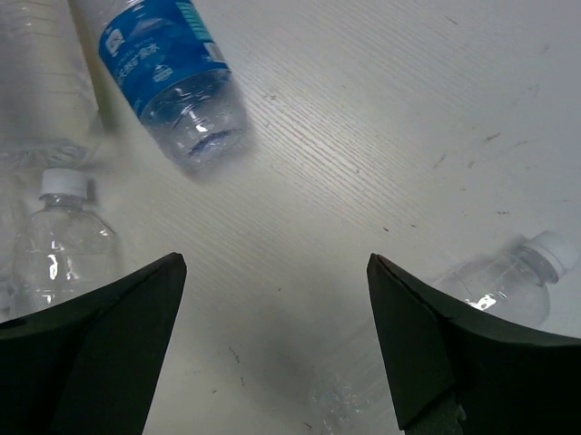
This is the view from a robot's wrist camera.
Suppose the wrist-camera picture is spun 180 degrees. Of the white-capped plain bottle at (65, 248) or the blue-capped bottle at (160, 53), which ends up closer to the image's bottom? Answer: the blue-capped bottle
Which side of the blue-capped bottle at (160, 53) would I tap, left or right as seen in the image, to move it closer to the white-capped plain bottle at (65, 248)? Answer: right
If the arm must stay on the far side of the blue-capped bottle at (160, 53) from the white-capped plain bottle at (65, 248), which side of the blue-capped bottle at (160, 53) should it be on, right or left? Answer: right
